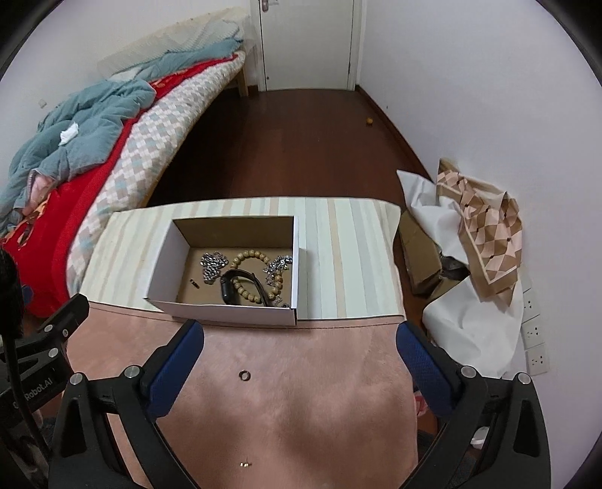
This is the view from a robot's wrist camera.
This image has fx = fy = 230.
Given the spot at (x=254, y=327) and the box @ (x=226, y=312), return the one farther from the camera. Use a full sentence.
Of the two, the spot at (x=254, y=327) and the box @ (x=226, y=312), the farther is the spot at (x=254, y=327).
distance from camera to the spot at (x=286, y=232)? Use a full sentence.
The photo places the spot at (x=286, y=232) at a depth of 31.1 centimetres.
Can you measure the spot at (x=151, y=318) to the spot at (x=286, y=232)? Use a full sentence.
The distance from the spot at (x=151, y=318) to the spot at (x=286, y=232) is 23.8 centimetres.
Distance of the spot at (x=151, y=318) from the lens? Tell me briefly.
The depth of the spot at (x=151, y=318) is 28.2 centimetres.
